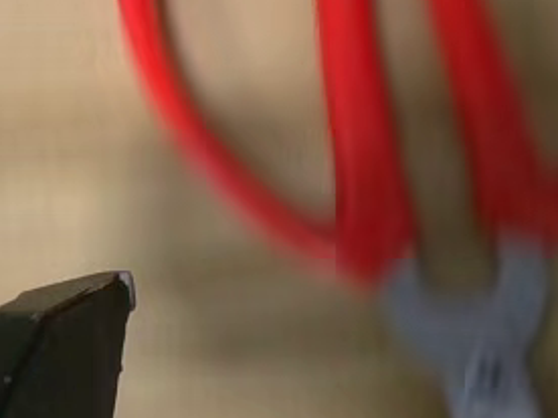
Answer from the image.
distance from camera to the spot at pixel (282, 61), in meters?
0.132 meters.
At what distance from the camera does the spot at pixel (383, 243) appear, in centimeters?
12.2 centimeters.
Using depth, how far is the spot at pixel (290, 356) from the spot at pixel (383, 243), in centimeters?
2.3 centimeters.
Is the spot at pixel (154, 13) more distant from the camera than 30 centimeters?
No.
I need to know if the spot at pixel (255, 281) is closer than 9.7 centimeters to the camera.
No.
